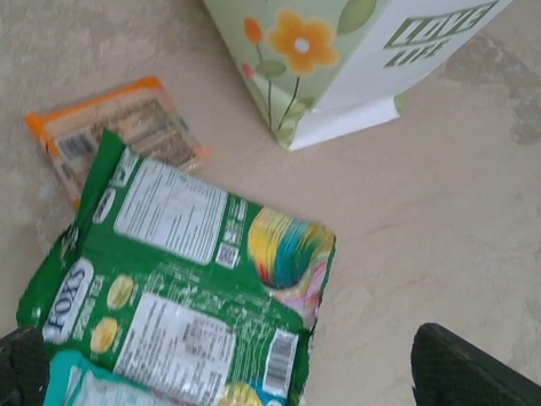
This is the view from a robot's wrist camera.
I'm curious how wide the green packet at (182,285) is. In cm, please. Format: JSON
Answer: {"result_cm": 15.7}
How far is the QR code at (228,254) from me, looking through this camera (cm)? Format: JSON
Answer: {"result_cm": 26.3}
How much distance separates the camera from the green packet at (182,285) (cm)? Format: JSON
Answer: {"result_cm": 25.2}
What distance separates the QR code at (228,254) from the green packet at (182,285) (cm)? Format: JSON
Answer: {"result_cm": 3.2}
